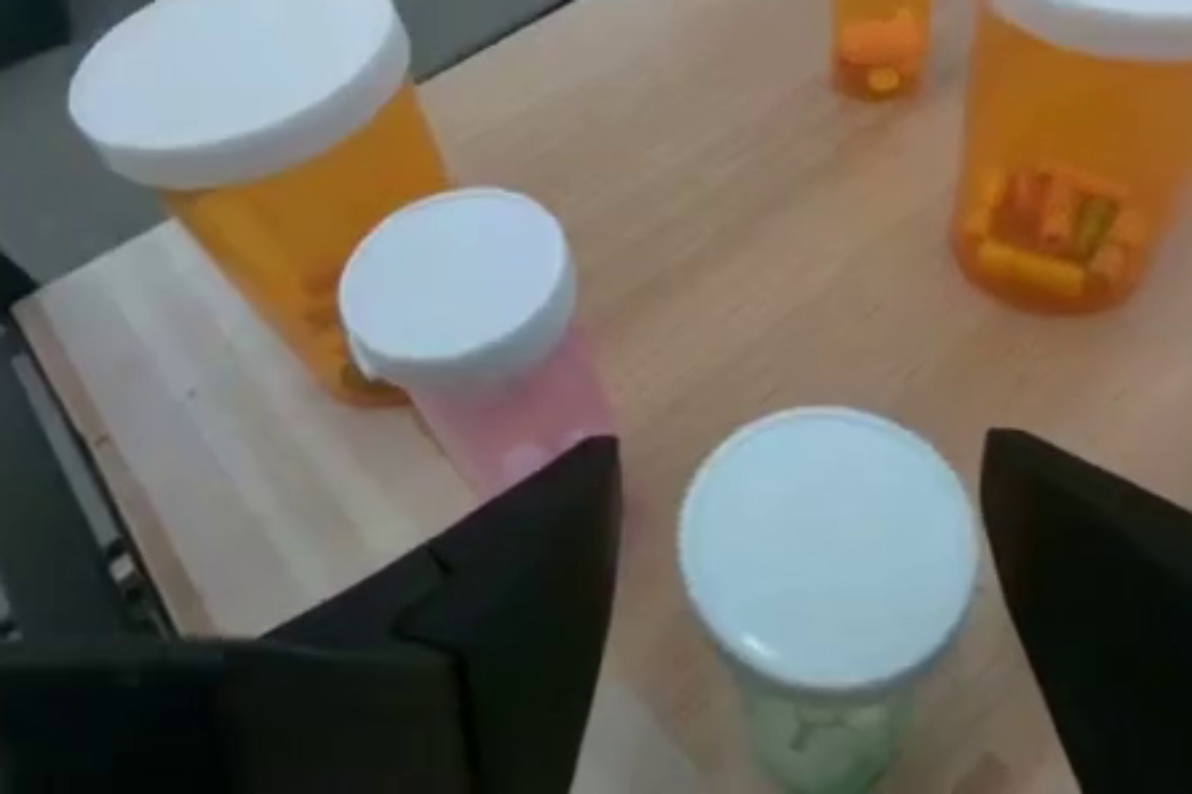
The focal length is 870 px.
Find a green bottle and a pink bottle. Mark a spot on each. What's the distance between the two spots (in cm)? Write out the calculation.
Green bottle: at (821, 594), depth ≈ 7.2 cm
Pink bottle: at (479, 340), depth ≈ 9.3 cm
Offset across the image ≈ 4.0 cm
Depth offset = 9.3 − 7.2 = 2.1 cm
Straight-line distance = √(offset across the image² + depth offset²) = √(4.0² + 2.1²) = 4.5 cm
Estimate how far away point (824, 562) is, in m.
0.07
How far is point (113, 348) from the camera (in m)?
0.17
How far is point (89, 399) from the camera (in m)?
0.17
